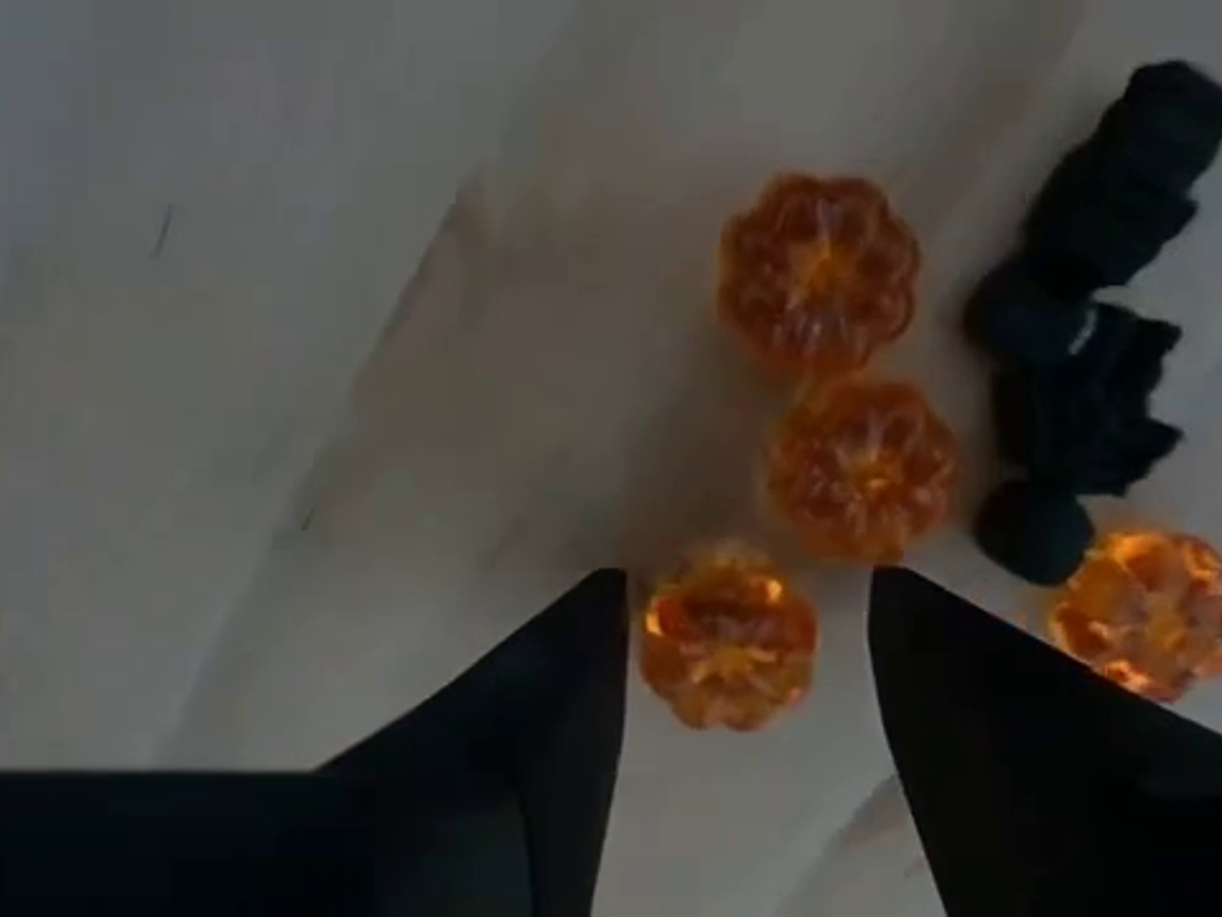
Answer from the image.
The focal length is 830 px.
In this image, the depth of the orange pumpkin is roughly 4.1 in.
Edge to edge, the orange pumpkin spans 0.9 in.
